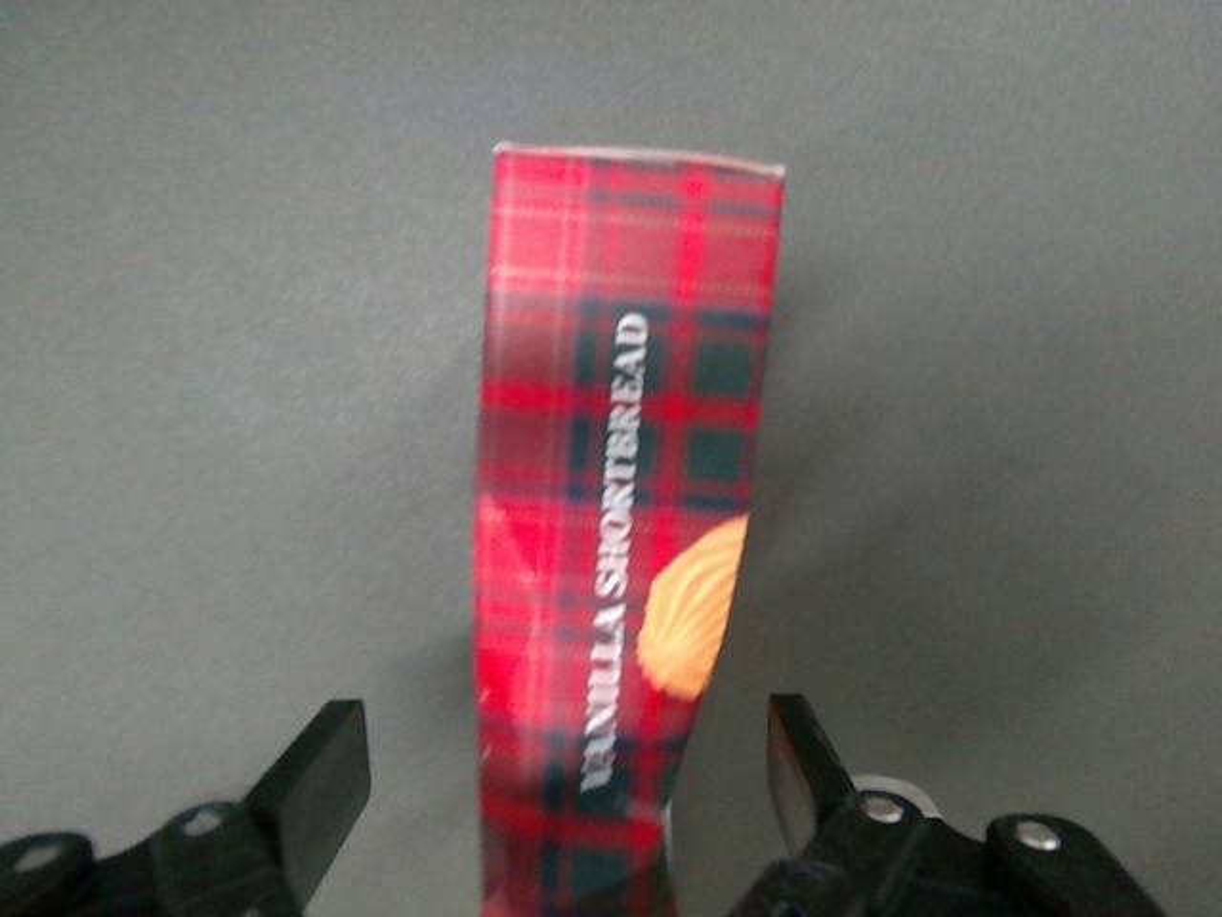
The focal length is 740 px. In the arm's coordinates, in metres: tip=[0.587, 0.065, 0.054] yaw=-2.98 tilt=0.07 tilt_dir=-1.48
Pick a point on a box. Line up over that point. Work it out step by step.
Box: pixel (621, 478)
Going straight down, the gripper lands at: (561, 705)
Gap right in the picture ≈ 0.013 m
Gap up in the picture ≈ 0.056 m
Picture right, in the arm's axes = (cos(yaw), sin(yaw)) = (cos(-2.98), sin(-2.98)) = (-0.987, -0.161)
Picture up, in the arm's axes = (-sin(yaw), cos(yaw)) = (0.161, -0.987)
Move = gap right × picture right + gap up × picture up = 0.013 × (-0.987, -0.161) + 0.056 × (0.161, -0.987) = (-0.004, -0.057) m
New position = tip + move = (0.587, 0.065) + (-0.004, -0.057) = (0.583, 0.008) m
Length of the move = √((-0.004)² + (-0.057)²) = 0.057 m
Lined up to begin with (within 0.02 m)? 0.057 ≥ 0.02, so no
